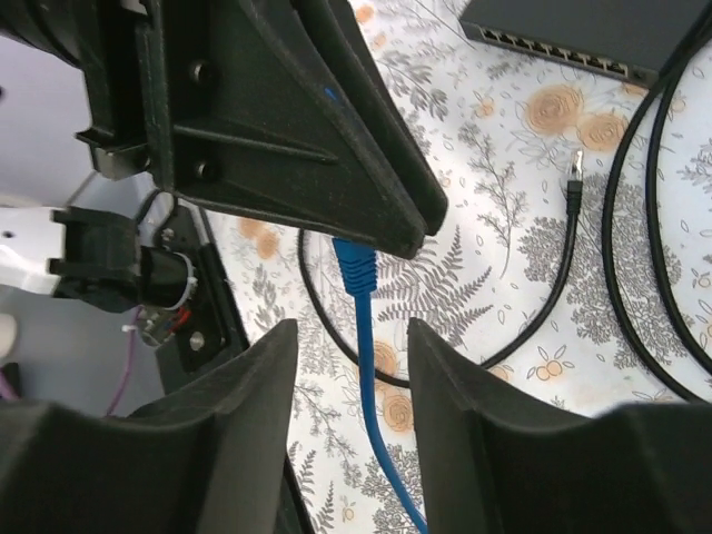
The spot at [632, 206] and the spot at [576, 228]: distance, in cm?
Around 3.5 cm.
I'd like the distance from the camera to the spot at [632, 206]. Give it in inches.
It's about 11.0 in away.
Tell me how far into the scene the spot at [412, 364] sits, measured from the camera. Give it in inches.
It's about 5.5 in away.
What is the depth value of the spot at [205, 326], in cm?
Depth: 46.5 cm.
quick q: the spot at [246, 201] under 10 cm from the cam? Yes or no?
no
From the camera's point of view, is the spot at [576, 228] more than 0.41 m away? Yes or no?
no
